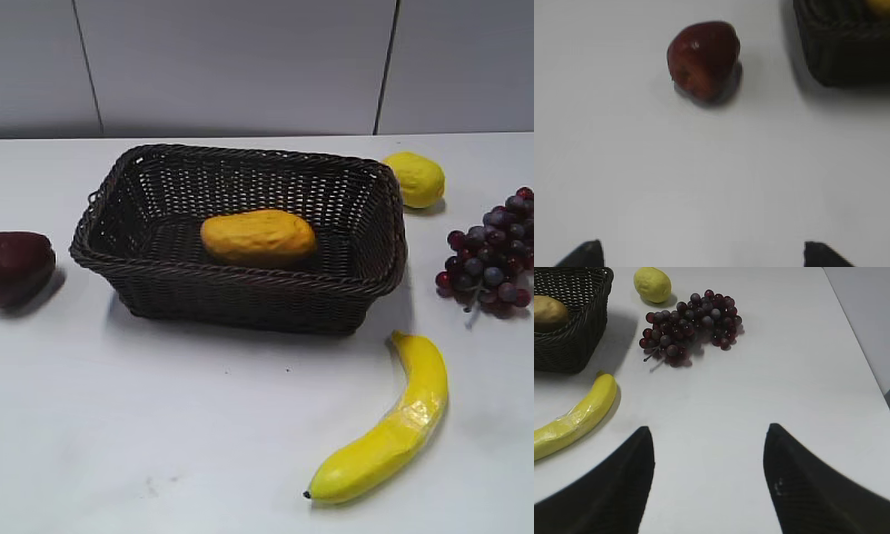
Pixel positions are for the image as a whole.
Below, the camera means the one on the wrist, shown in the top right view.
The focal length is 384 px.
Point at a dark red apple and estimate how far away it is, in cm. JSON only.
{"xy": [705, 59], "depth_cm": 37.4}
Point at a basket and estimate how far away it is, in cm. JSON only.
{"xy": [867, 57], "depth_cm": 36.6}
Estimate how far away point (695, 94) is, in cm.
40.9
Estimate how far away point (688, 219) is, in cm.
36.1
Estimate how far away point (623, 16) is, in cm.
50.0
